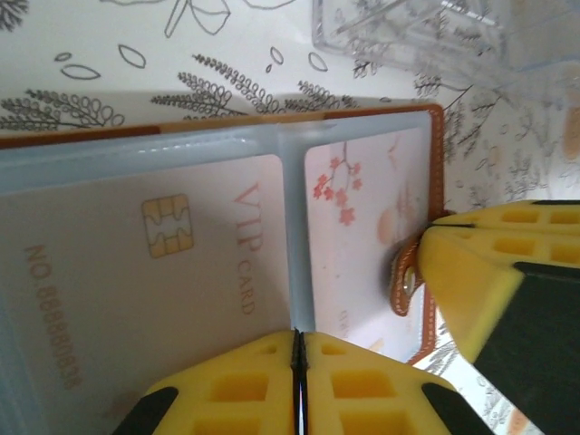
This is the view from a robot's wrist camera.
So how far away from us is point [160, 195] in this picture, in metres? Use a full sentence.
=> From the lens, point [160, 195] is about 0.067 m away.
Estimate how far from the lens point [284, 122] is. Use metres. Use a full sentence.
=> The estimated depth of point [284, 122] from the camera is 0.092 m.
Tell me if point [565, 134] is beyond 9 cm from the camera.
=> yes
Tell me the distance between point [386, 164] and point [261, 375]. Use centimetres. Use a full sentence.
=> Point [386, 164] and point [261, 375] are 7.2 cm apart.
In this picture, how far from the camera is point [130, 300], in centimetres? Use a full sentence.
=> Point [130, 300] lies at roughly 6.6 cm from the camera.
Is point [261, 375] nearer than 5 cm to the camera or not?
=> no
